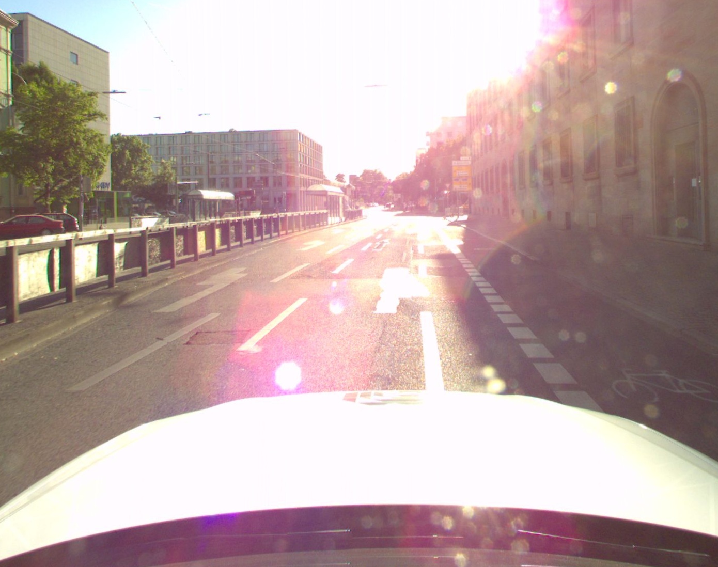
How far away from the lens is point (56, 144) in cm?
3439

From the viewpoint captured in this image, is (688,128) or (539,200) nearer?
(688,128)

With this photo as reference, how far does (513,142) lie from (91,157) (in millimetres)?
32140

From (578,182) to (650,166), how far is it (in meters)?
6.82

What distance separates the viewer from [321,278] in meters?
10.8

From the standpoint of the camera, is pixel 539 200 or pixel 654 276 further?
pixel 539 200

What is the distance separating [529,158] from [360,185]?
3588 centimetres

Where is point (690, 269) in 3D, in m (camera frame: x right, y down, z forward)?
(6.92, -0.29, 10.27)

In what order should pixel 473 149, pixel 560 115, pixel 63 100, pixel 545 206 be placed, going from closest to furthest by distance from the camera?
pixel 560 115
pixel 545 206
pixel 63 100
pixel 473 149

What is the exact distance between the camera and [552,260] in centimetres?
1273

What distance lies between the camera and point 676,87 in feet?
42.1

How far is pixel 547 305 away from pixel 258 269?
285 inches

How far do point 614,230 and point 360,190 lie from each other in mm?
48519

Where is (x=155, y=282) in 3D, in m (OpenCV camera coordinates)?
(-3.93, -0.06, 10.01)

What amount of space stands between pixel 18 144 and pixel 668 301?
37051 mm

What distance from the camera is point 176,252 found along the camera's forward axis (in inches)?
486

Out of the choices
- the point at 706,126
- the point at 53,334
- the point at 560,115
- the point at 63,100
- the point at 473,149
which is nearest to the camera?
the point at 53,334

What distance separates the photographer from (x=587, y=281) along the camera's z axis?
31.5 feet

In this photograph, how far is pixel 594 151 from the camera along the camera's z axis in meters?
19.6

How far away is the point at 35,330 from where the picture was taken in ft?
20.3

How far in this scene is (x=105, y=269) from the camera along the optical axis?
9.18m

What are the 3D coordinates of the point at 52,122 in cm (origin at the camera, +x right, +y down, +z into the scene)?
(-2180, -1138, 3517)
